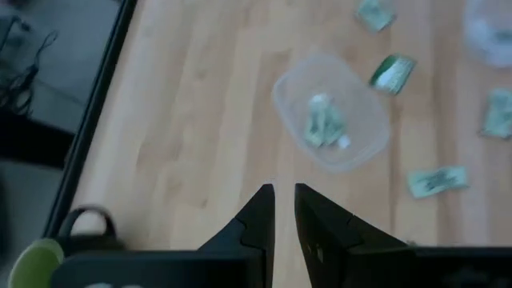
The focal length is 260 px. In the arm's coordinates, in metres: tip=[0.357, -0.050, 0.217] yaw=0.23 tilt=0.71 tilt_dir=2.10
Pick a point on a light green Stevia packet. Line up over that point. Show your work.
Light green Stevia packet: pixel (390, 77)
Where the gripper would land: (312, 220)
Offset right in the image ≈ 0.114 m
Offset up in the image ≈ 0.179 m
Image right, in the arm's axes = (cos(yaw), sin(yaw)) = (cos(0.23), sin(0.23)) = (0.974, 0.228)
Image up, in the arm's axes = (-sin(yaw), cos(yaw)) = (-0.228, 0.974)
Move = offset right · image right + offset up · image up = 0.114 · (0.974, 0.228) + 0.179 · (-0.228, 0.974) = (0.070, 0.200) m
New position = tip + move = (0.357, -0.050) + (0.070, 0.200) = (0.427, 0.150) m
Length of the move = √(0.070² + 0.200²) = 0.212 m
Already lined up (within 0.02 m)? 0.212 ≥ 0.02, so no
